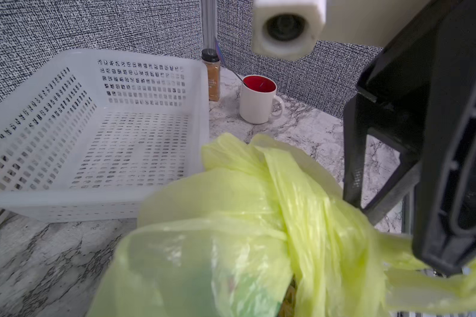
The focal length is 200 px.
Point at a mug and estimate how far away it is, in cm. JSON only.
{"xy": [257, 103], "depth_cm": 46.3}
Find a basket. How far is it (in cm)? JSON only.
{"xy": [55, 124], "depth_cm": 32.0}
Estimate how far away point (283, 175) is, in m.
0.084
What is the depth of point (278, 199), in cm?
8.1
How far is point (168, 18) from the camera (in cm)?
55.3
